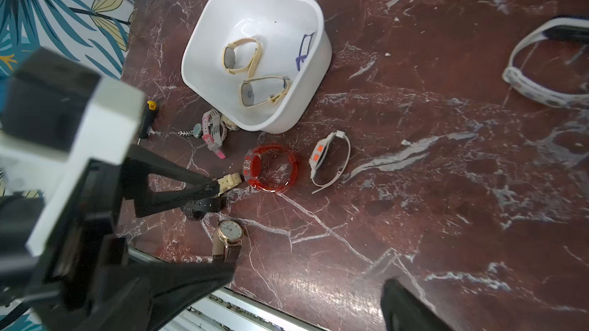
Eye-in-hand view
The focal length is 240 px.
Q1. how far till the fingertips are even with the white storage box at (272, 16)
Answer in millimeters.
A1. Around 372 millimeters to go.

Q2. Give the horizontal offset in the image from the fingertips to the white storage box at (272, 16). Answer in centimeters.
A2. That's 1.6 centimeters right.

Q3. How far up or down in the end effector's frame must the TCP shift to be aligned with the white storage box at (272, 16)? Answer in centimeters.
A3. Move the gripper 10.3 centimeters up.

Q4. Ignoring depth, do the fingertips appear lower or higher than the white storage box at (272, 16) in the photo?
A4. In the photo, the fingertips appear lower than the white storage box at (272, 16).

